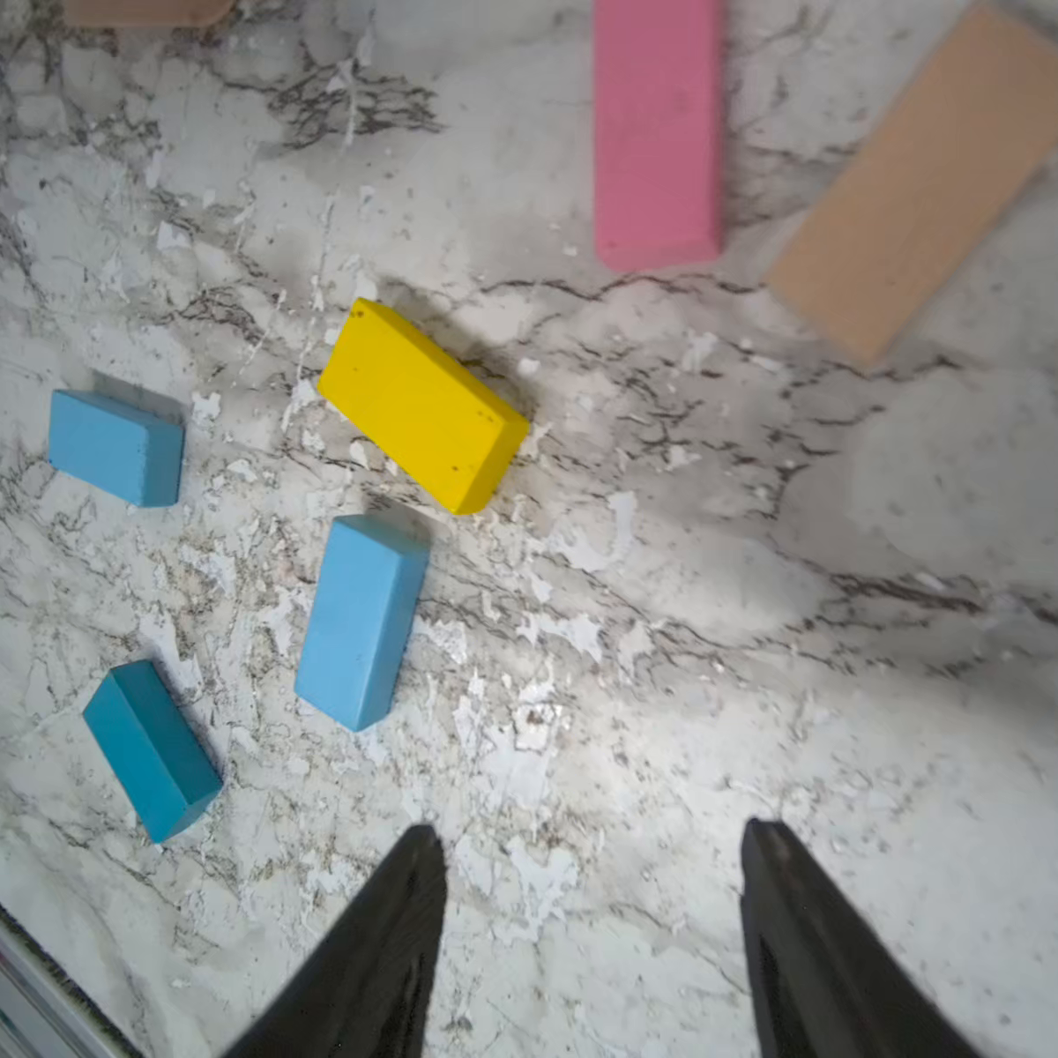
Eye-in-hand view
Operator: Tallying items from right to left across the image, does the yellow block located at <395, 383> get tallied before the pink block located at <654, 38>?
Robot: No.
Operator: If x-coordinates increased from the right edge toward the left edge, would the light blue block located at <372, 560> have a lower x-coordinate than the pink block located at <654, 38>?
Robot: No.
